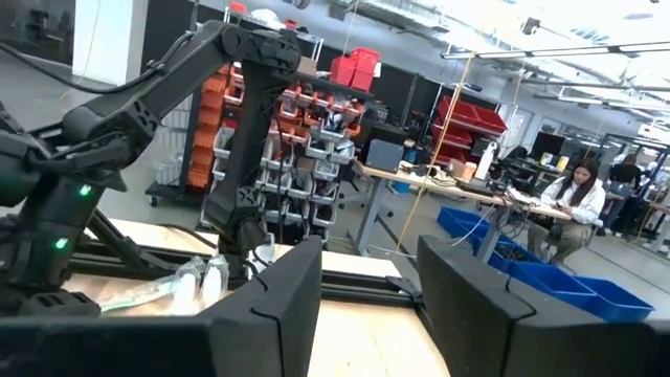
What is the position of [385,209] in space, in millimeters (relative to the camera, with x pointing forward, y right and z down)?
(3738, 549, 223)

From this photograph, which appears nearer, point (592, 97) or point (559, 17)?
point (559, 17)

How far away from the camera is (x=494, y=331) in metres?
0.063

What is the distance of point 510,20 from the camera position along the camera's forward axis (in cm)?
414.7

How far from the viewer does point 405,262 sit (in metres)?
2.750

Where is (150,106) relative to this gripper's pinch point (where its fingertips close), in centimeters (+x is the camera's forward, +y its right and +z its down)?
(25.5, -21.3, -10.9)

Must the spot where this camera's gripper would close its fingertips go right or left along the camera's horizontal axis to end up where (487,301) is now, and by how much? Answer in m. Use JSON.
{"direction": "right", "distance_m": 0.019}

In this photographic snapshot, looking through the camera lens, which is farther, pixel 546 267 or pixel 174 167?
pixel 546 267

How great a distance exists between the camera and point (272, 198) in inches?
82.80

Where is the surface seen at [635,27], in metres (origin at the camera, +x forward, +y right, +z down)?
(3.617, 3.249, -1.756)

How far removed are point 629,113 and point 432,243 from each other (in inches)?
252.32

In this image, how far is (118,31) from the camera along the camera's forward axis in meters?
3.980

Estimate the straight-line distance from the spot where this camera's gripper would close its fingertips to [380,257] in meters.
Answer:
2.670

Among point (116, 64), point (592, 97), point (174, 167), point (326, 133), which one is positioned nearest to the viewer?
point (326, 133)

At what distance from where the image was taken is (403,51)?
4766mm

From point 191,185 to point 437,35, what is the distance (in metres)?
3.919

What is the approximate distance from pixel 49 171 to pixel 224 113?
1.853 m

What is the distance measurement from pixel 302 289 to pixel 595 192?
11.179ft

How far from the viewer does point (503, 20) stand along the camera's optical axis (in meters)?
4.176

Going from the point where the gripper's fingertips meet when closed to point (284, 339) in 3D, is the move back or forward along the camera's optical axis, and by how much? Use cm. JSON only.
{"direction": "back", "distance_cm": 4.8}

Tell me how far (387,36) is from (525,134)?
8.254 ft

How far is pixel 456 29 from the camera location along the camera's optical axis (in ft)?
14.901

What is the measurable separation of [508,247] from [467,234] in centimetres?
36.8

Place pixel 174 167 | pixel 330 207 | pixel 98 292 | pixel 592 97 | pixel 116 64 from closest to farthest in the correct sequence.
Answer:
pixel 98 292 < pixel 330 207 < pixel 174 167 < pixel 116 64 < pixel 592 97

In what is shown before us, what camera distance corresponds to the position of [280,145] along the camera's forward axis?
2020mm

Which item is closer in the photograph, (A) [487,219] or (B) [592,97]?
(A) [487,219]

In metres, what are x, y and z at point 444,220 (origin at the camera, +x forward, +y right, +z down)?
(3.655, 1.175, 0.333)
